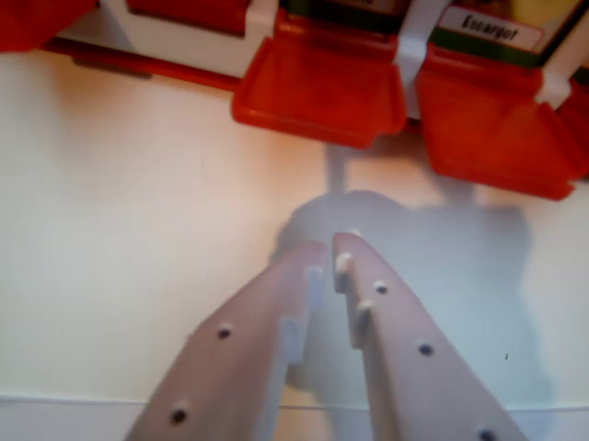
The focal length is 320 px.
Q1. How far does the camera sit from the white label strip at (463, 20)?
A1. approximately 6.5 cm

